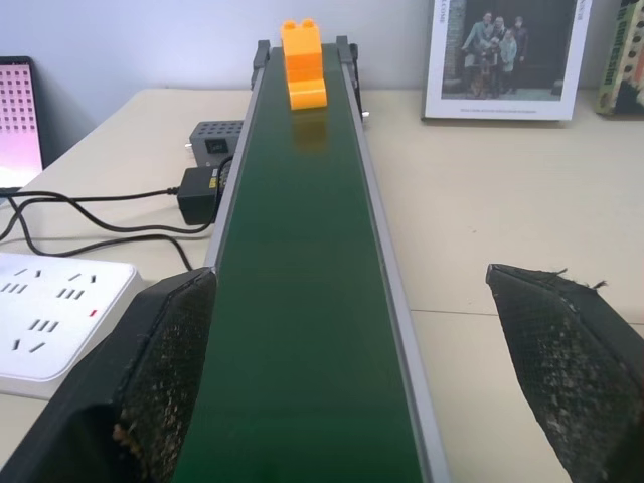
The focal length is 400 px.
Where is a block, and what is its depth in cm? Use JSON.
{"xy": [300, 39], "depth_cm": 35.8}
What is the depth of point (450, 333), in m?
0.24
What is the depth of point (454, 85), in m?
0.47
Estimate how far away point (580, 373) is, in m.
0.07
